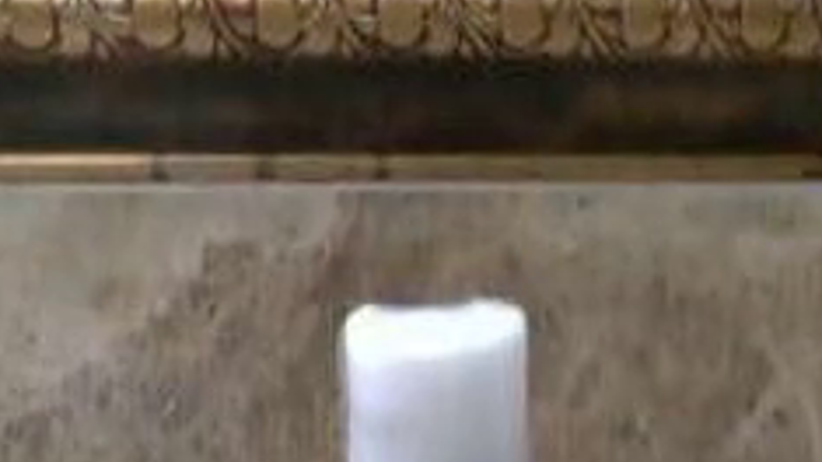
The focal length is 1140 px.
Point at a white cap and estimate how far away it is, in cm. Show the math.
Pixel: (431, 376)
Edge pixels: (348, 446), (527, 443)
Size in pixels = sqrt((527 - 348)^2 + (446 - 443)^2) = 179 px
True size: about 2.7 cm
Depth = focal length * true size / size in pixels = 1140 * 2.7 / 179 = 17.2 cm
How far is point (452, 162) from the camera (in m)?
0.39
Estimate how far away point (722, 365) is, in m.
0.40
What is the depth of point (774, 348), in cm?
39.9
